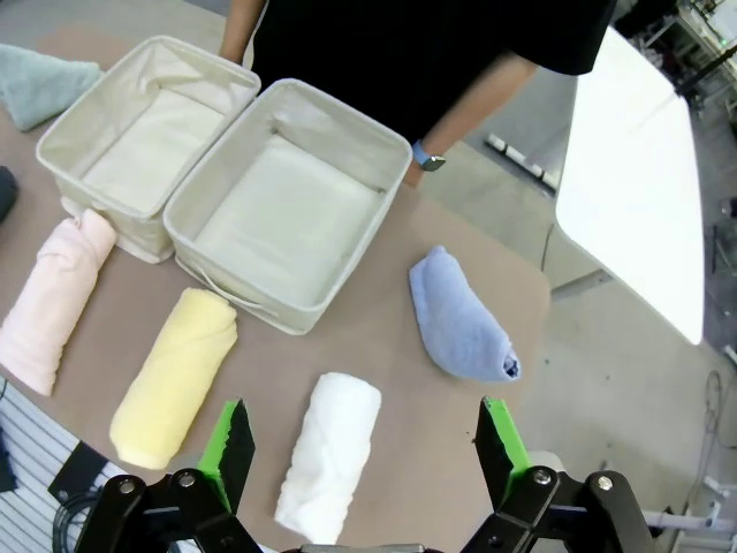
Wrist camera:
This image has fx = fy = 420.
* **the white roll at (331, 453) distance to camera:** 0.464 meters
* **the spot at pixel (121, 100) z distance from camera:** 0.521 meters
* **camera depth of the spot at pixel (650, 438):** 1.880 meters
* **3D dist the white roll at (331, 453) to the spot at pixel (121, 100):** 0.590 meters
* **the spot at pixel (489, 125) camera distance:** 2.057 meters
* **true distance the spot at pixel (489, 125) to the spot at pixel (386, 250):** 1.734 meters
